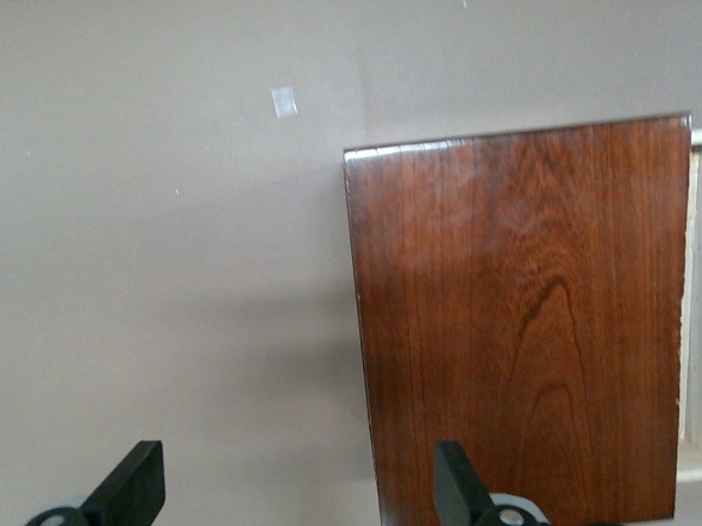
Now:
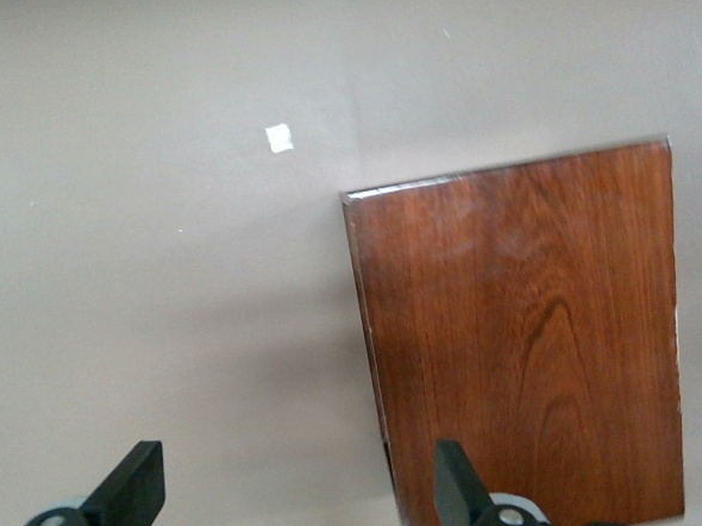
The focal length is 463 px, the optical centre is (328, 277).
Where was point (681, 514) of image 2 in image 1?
[671, 513]
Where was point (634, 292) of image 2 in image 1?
[640, 277]
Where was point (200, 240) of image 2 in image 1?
[197, 203]
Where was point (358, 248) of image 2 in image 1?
[351, 209]
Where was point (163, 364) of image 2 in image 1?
[152, 327]
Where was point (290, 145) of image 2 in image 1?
[295, 110]
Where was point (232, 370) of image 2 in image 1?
[221, 339]
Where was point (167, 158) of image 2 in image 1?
[168, 116]
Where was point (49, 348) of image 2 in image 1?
[38, 302]
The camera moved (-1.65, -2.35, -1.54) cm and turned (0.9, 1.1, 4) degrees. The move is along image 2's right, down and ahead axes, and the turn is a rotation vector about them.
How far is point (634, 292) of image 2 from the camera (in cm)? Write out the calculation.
In image 1: (640, 277)
Lens distortion: small
Corrected for the turn = (640, 277) rotated by (-0.9, -1.1, -4) degrees = (627, 263)
Parallax in y = 263 − 292 = -29 px
Pixels from centre = 263 − 277 = -14 px
Depth = (focal length × move down − pixels from centre × move ahead) ÷ parallax = (463 × (-2.35) − (-14) × (-1.54)) ÷ (-29) = (-1088.05 − 21.56) ÷ (-29) = -1109.61 ÷ (-29) = 38.3 cm
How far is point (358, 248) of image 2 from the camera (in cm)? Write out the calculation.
In image 1: (351, 209)
Lens distortion: small
Corrected for the turn = (351, 209) rotated by (-0.9, -1.1, -4) degrees = (338, 215)
Parallax in y = 215 − 248 = -33 px
Pixels from centre = 215 − 277 = -62 px
Depth = (focal length × move down − pixels from centre × move ahead) ÷ parallax = (463 × (-2.35) − (-62) × (-1.54)) ÷ (-33) = (-1088.05 − 95.48) ÷ (-33) = -1183.53 ÷ (-33) = 35.9 cm
